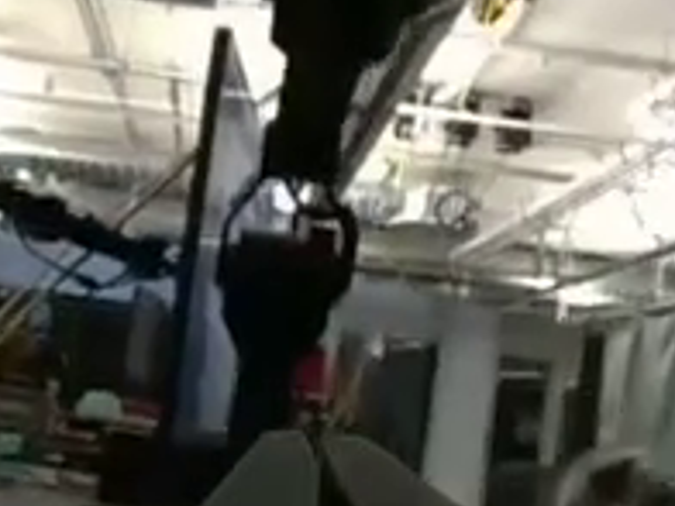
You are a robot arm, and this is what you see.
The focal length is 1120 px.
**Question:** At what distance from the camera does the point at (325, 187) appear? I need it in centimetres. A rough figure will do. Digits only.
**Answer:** 70

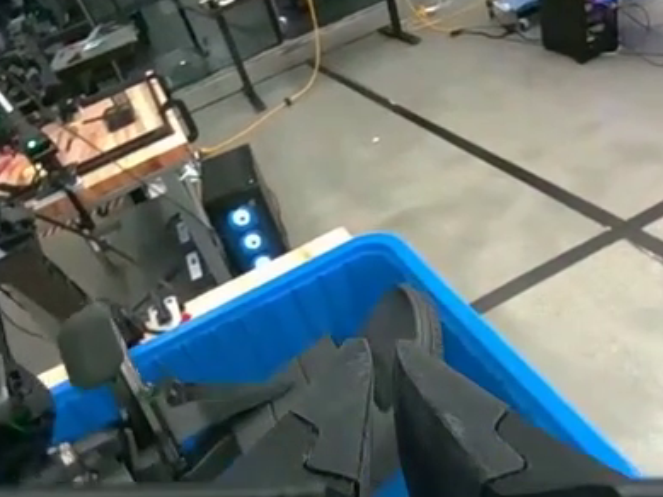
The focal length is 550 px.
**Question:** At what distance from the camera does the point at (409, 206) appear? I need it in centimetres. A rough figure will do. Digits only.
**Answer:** 267

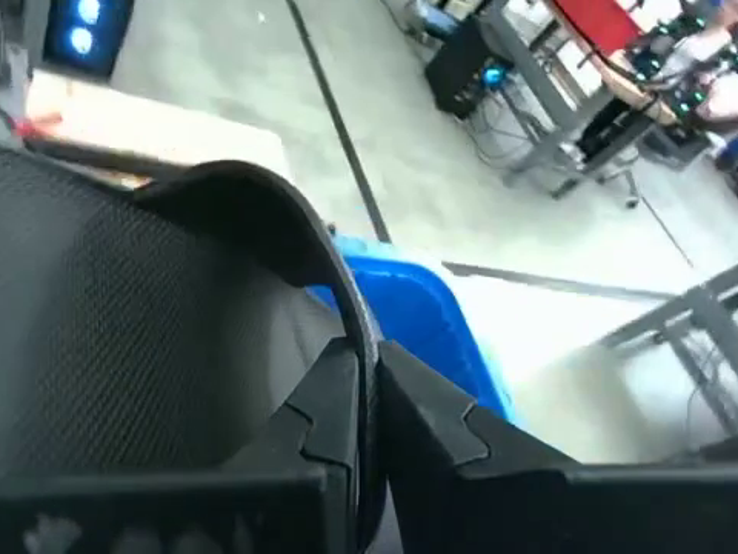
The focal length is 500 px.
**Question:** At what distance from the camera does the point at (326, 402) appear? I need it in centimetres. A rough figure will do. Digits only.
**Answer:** 7

